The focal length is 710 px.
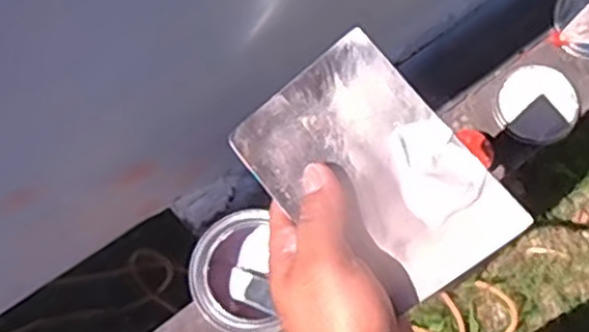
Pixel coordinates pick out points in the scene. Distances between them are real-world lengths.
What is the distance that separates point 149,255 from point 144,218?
2.176ft

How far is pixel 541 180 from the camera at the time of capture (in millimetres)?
1366

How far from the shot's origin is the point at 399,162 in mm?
372

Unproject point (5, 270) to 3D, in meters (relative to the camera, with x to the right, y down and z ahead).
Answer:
(-0.280, 0.101, 0.715)

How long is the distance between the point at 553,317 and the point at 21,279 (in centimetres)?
100.4

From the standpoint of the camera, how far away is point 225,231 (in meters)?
0.629

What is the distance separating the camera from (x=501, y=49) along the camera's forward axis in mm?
857

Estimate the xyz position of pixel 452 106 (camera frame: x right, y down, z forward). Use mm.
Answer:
(178, -67, 790)

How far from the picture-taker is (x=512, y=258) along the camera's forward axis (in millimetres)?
1370

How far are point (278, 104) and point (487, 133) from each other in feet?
1.464

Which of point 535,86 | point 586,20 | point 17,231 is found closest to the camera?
point 586,20

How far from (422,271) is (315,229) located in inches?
2.51

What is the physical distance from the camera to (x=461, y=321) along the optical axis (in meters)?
1.348

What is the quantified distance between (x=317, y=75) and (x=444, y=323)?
3.423ft

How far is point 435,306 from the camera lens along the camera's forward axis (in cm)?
134.6

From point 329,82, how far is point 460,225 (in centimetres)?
10.5

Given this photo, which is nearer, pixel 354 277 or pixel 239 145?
pixel 354 277

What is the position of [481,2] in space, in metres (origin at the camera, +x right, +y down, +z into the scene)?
(0.226, -0.197, 0.842)

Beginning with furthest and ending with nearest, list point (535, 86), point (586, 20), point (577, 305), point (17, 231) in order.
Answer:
point (577, 305) > point (535, 86) > point (17, 231) > point (586, 20)

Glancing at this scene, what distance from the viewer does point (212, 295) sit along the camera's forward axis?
607 mm

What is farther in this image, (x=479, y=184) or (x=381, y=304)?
(x=479, y=184)

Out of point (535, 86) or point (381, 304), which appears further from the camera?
point (535, 86)

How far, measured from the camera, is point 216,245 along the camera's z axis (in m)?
0.624
